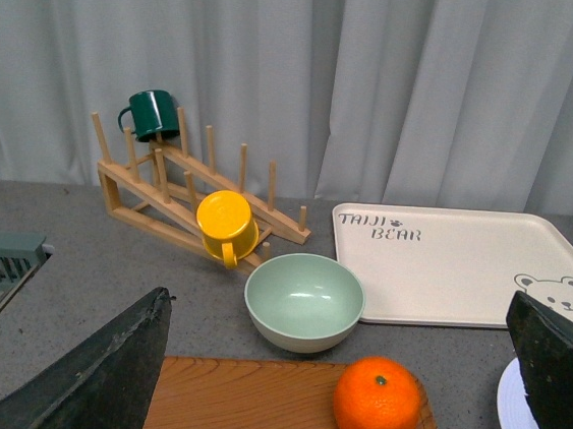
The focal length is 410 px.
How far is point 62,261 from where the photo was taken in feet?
1.874

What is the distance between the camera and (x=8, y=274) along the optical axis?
0.591 m

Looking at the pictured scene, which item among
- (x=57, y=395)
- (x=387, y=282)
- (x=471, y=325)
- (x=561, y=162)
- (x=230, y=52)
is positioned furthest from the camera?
(x=561, y=162)

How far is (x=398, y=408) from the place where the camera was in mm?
319

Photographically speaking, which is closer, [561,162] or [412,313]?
[412,313]

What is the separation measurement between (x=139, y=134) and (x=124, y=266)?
22.1 centimetres

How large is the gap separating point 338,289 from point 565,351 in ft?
1.395

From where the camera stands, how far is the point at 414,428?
1.091 feet

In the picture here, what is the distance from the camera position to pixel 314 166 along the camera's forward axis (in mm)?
732

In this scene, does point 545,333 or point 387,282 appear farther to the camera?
point 387,282

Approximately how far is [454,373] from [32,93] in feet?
2.445

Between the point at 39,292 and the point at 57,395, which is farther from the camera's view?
the point at 39,292

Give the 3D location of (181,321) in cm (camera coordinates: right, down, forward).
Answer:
(-12.5, 12.8, 48.3)

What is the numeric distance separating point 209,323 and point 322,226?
10.70 inches

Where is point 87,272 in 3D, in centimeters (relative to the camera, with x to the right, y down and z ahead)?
(-27.0, 8.0, 55.3)

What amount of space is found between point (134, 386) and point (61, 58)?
2.388ft

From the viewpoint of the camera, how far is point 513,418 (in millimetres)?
358

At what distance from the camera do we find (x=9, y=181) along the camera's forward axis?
0.762 meters

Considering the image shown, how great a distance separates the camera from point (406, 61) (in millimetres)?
635

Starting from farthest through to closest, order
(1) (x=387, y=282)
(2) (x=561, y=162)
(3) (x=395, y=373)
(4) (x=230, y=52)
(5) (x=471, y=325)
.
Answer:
(2) (x=561, y=162) > (4) (x=230, y=52) > (1) (x=387, y=282) > (5) (x=471, y=325) > (3) (x=395, y=373)

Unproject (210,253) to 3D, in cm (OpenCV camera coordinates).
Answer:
(-10.0, 5.2, 53.8)

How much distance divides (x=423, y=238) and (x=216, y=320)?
36.8 cm

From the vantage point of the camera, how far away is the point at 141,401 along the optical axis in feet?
0.278
